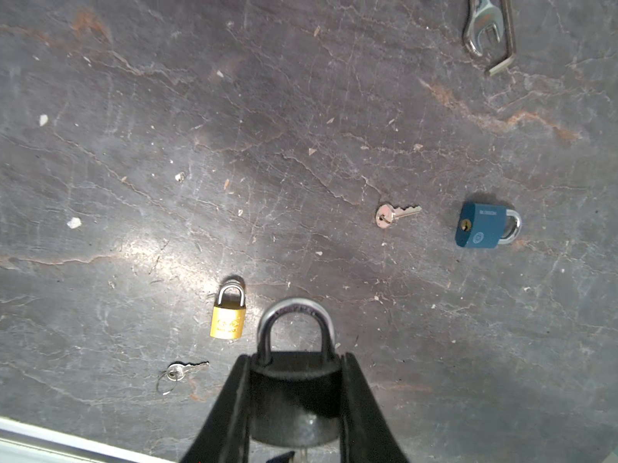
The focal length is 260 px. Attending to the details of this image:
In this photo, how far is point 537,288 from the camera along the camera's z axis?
0.978 feet

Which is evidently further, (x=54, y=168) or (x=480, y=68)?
(x=480, y=68)

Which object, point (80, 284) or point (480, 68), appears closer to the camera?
point (80, 284)

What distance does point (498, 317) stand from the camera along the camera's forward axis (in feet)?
0.962

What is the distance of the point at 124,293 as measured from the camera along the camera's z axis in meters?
0.180

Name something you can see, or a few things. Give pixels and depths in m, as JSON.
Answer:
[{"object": "hex key", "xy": [510, 43], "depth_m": 0.208}, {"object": "black lock", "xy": [296, 394], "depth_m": 0.084}]

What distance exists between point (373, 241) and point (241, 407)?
17.4cm

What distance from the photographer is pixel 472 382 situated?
311 millimetres

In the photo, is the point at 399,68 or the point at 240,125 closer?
the point at 240,125

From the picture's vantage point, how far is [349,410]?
0.241ft

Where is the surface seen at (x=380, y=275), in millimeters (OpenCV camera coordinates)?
(63, 37, 237)

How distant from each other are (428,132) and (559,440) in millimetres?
468

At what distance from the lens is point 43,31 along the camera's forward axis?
0.432ft

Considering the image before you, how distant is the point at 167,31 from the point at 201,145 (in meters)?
0.064

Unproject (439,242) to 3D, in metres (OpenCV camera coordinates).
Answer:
(0.118, 0.009, 0.246)

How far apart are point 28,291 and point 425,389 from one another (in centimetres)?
36.0

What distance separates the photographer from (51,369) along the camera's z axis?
180 millimetres

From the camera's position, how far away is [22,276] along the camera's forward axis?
0.160 m
